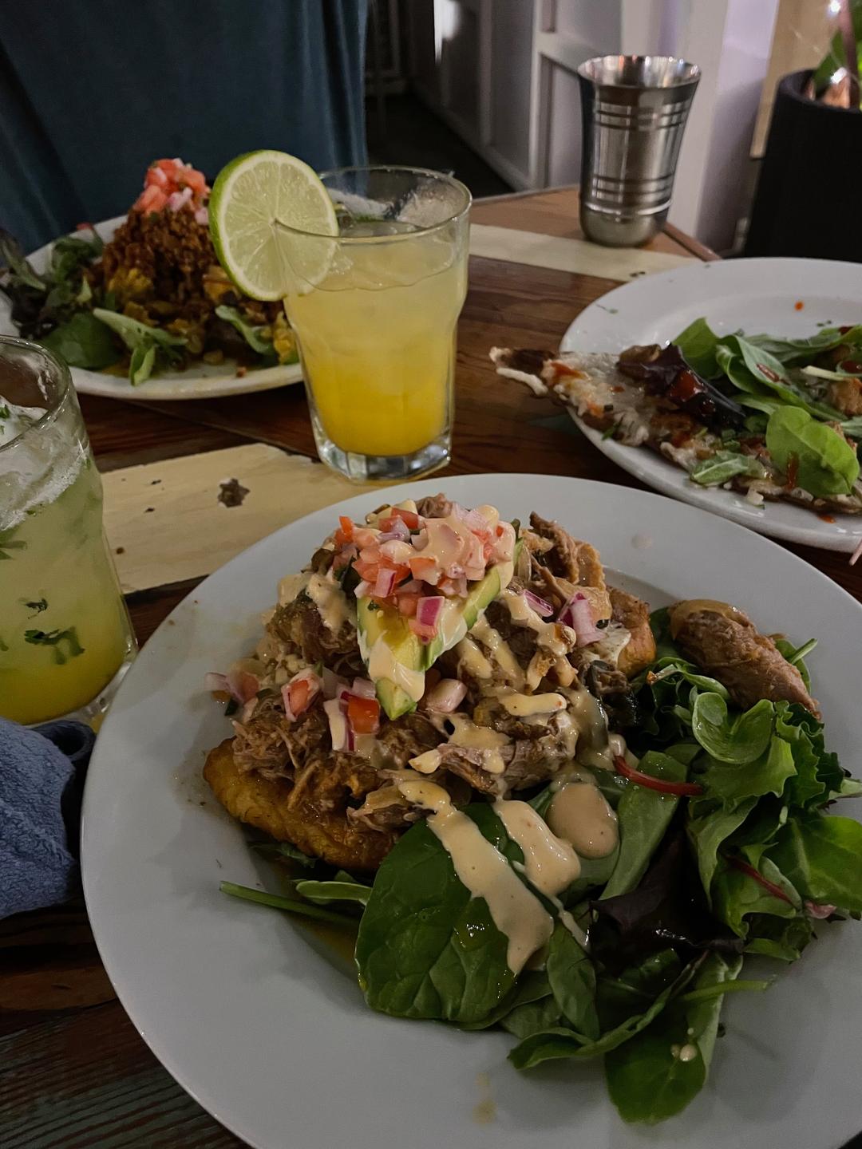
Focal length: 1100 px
closer one? the glass of orange juice at column 381, row 318 / the avocado slice at column 412, row 646
the avocado slice
For this image, is the stainless steel cup at column 631, row 144 less than 100 centimetres away from the camera? Reply YES or NO.
YES
The chunk of roasted meat at column 737, row 654 or the spot at column 383, row 286: which one is nearer the camera?
the chunk of roasted meat at column 737, row 654
Straight-line distance, the spinach leaf at column 432, row 933 to the chunk of roasted meat at column 737, row 654?
approx. 11.6 centimetres
Which is the more faraway one, the spot at column 831, row 625 or the spot at column 400, row 261?
the spot at column 400, row 261
